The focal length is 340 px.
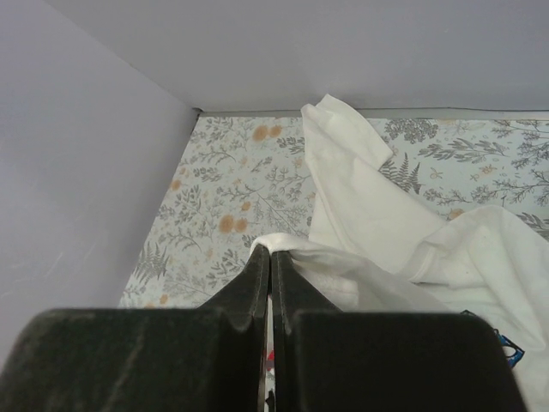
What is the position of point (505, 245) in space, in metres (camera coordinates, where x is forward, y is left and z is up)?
(0.389, -0.269, -0.041)

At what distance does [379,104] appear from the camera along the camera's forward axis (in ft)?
1.84

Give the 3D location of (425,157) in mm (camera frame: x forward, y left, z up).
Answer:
(482, -217, 75)

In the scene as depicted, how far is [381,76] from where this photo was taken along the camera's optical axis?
1.630 ft

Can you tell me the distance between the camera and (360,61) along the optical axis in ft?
1.58

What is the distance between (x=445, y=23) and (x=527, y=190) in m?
0.22

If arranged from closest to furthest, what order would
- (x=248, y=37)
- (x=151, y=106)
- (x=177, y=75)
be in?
(x=248, y=37), (x=177, y=75), (x=151, y=106)

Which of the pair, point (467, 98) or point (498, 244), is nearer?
point (498, 244)

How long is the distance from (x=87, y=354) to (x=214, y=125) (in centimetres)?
81.6

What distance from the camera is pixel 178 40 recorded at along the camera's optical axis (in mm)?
607

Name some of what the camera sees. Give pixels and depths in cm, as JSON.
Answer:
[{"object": "fabric", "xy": [386, 215], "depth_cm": 48.6}]

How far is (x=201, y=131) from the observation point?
0.83 metres

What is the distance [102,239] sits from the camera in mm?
792

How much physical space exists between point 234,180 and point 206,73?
0.739 ft

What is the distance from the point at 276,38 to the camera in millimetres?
505

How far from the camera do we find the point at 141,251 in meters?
0.87

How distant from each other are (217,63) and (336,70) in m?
0.24

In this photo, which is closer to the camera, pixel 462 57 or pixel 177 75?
pixel 462 57
